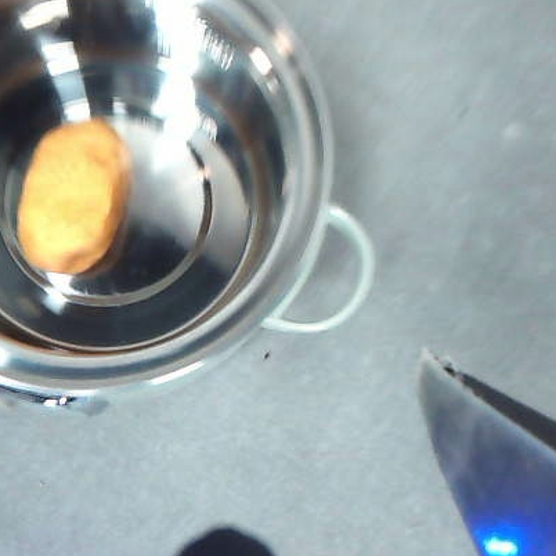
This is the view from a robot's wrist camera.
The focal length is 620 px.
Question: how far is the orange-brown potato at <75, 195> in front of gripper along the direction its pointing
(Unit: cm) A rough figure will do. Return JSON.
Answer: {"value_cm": 20}

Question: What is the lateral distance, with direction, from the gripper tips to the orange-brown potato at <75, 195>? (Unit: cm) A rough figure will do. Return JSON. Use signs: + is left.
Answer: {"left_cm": 7}

